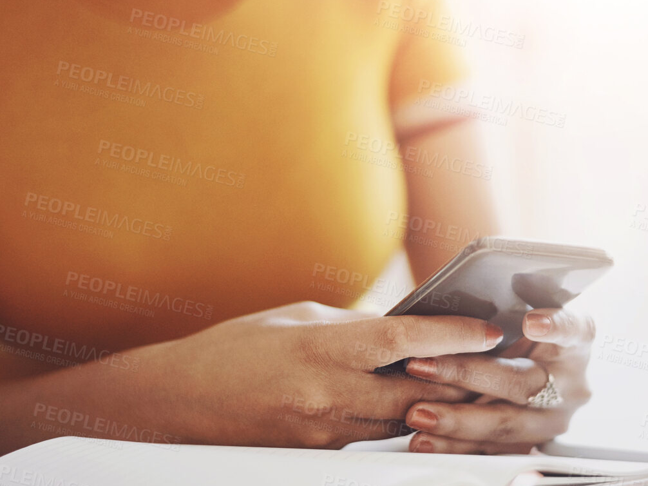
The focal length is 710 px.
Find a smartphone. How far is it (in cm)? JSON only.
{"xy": [506, 281], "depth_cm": 29.3}
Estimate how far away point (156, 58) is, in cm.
56.7
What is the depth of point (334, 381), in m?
0.34
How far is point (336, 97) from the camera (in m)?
0.63
